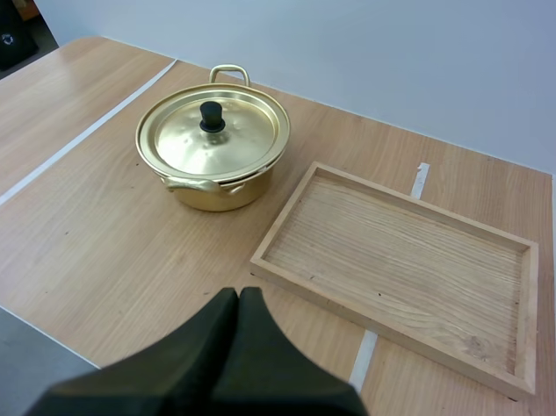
Q: Let me know the depth of point column 272, row 277. [centimeters] A rough figure will do. Digits only.
A: 34
Q: how far away is point column 113, row 209 from point column 125, row 378
[centimeters] A rough figure will do. Digits only.
A: 39
Q: what is distance of point column 490, row 369 to the camera
[centimeters] A rough figure will do. Digits only.
A: 28
